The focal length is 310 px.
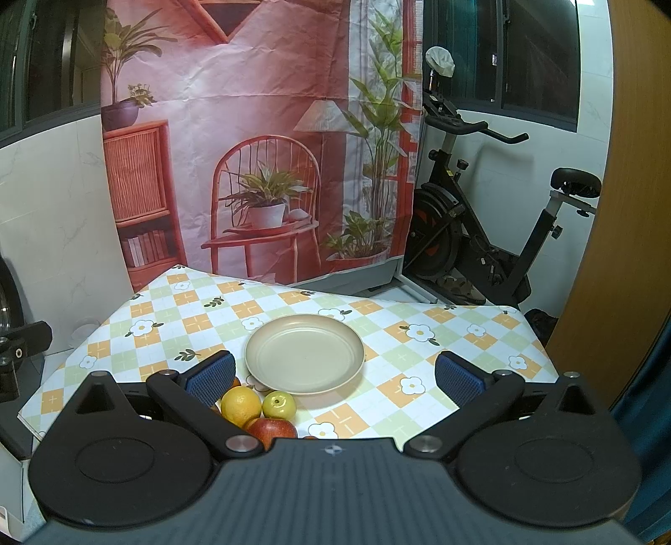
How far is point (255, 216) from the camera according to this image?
1.07 m

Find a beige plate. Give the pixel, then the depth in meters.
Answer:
(304, 354), 0.522 meters

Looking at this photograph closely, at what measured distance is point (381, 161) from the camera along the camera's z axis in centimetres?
125.6

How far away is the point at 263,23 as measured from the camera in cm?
75.2

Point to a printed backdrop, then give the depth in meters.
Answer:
[235,125], 0.887 meters

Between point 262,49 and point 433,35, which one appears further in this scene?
point 433,35

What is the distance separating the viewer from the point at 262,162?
99.4 cm

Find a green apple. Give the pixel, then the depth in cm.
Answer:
[279,405], 38.3 cm

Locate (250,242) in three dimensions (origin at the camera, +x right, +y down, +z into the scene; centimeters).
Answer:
(-30.3, -12.6, 110.7)

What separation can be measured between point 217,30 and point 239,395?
3.278ft

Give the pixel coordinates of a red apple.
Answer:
[272,431]

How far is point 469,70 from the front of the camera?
1462mm

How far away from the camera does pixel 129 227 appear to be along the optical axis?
828mm

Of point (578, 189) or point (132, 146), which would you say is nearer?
point (132, 146)

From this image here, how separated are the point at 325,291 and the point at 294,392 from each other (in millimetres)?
969

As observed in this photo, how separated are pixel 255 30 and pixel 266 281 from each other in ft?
3.06

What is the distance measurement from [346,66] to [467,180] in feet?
3.05

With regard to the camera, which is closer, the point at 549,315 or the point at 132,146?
the point at 132,146

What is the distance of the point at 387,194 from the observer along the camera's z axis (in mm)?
1350

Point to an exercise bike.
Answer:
(482, 234)

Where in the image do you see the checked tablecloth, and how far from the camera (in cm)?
(201, 322), 58.9 cm

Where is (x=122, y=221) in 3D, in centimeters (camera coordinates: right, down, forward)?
(-66.1, -17.2, 80.8)

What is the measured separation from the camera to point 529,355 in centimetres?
51.2
